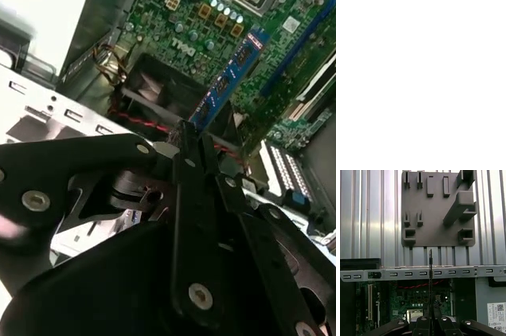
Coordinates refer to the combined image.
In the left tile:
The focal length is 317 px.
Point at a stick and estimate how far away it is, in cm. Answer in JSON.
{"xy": [233, 72], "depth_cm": 15.4}
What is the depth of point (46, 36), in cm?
19.0
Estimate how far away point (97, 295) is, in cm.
6.4
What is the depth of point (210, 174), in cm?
13.2
